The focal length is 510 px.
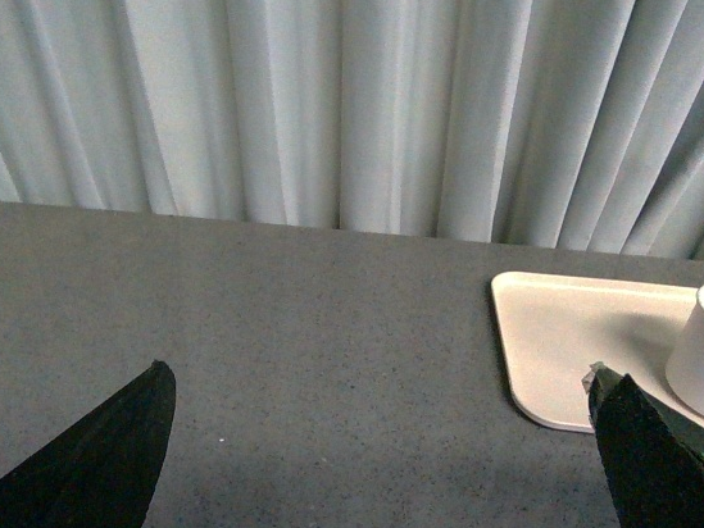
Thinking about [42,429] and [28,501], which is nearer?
[28,501]

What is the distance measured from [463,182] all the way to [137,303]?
40.7 cm

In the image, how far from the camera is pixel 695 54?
1.710 feet

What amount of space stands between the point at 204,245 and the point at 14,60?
33.1cm

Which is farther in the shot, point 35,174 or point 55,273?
point 35,174

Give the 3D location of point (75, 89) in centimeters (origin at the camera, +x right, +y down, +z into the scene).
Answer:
(-35.3, -22.3, 63.8)

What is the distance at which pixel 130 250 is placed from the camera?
2.118 ft

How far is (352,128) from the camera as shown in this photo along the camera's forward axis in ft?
2.049

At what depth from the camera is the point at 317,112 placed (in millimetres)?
643

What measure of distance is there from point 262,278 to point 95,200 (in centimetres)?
32.3

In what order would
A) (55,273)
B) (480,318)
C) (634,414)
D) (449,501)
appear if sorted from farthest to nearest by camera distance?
(55,273), (480,318), (449,501), (634,414)

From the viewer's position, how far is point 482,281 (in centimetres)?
61.1

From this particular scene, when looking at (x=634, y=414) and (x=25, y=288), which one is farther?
(x=25, y=288)

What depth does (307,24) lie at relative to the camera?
0.587m

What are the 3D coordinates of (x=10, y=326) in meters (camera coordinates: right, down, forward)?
(-0.343, 0.062, 0.497)

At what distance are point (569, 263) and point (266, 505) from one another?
0.488m

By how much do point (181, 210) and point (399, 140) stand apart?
0.316 m

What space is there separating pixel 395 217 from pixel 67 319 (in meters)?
0.415

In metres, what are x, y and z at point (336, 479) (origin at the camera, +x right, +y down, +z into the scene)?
(-0.011, 0.152, 0.357)

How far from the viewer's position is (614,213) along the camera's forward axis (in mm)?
639

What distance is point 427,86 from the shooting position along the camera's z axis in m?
0.611

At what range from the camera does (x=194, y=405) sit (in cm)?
41.1

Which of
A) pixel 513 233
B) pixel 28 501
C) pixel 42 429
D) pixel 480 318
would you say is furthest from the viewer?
pixel 513 233
